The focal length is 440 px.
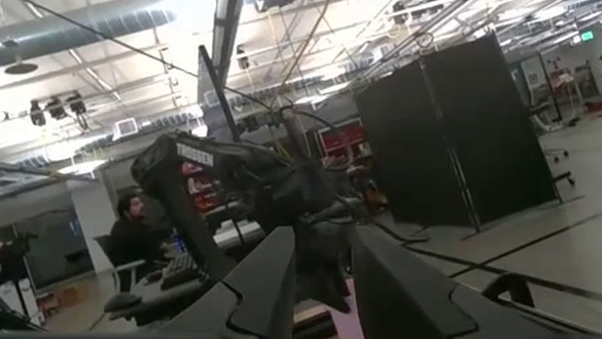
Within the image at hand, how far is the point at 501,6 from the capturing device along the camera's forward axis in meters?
5.43

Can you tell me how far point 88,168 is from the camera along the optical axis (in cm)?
501.8

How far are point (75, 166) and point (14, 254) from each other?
1.15 m

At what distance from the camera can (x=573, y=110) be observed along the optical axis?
5.58 m

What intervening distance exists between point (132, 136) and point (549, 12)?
5.30 metres

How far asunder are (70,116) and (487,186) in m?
4.53

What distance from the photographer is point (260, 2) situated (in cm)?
397.2

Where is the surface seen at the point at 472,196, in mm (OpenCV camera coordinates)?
(1614, 251, 4262)

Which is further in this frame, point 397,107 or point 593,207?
point 397,107

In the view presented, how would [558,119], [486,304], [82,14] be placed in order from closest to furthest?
1. [486,304]
2. [82,14]
3. [558,119]

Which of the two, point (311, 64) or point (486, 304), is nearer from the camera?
point (486, 304)

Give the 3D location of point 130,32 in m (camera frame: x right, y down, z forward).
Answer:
(-1.445, -1.165, 3.672)

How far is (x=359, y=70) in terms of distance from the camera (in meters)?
5.39

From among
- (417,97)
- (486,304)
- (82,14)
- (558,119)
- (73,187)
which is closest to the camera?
(486,304)

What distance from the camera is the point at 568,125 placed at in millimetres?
5656

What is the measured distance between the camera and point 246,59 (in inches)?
203.80

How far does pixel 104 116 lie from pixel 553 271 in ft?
15.20

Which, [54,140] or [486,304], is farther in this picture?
[54,140]

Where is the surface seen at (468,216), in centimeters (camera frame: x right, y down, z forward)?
(158.1, 44.6, 427.5)

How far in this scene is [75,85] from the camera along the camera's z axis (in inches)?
192.59

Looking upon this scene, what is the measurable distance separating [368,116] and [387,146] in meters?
0.45

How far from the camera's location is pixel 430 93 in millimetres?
4235

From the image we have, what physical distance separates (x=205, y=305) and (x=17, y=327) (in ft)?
2.52
